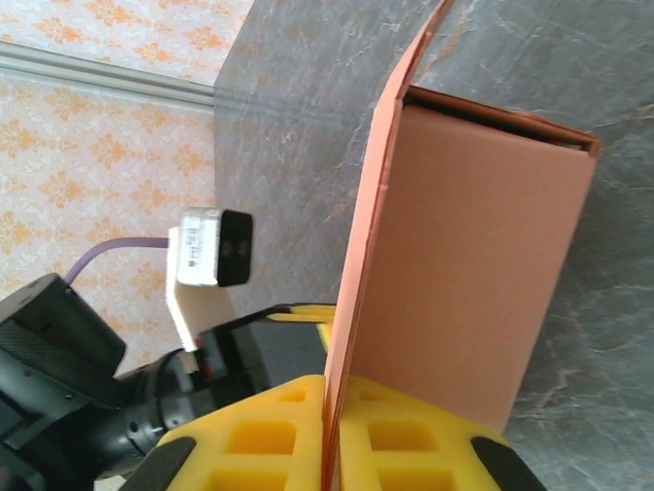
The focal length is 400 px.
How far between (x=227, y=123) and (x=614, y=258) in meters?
0.55

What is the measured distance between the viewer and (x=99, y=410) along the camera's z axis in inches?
8.77

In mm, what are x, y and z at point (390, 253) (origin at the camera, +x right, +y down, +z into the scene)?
(15, 2, 93)

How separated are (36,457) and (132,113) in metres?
0.60

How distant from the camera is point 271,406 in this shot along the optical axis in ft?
0.24

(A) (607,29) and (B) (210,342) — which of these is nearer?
(A) (607,29)

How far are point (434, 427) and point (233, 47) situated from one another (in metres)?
0.62

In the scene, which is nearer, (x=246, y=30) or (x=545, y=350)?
(x=545, y=350)

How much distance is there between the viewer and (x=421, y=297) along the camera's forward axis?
9.6 cm

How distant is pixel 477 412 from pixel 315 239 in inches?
9.68

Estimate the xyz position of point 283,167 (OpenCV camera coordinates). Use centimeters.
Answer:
(-4.4, -7.9, 40.6)

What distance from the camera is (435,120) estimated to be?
0.09 metres

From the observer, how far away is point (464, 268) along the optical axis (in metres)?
0.10

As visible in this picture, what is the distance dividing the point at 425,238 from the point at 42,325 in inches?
7.78

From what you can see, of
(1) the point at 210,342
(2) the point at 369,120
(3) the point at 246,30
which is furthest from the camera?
(3) the point at 246,30

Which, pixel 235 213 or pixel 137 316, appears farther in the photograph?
pixel 137 316

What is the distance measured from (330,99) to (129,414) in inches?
10.20

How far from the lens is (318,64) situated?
0.34m

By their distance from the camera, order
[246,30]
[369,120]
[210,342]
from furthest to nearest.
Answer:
[246,30]
[369,120]
[210,342]

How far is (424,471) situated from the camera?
2.30 inches

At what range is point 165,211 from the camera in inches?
26.84

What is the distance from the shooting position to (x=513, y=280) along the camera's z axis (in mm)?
98

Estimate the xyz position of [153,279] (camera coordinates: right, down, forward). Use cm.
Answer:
(-28.3, 5.5, 65.9)
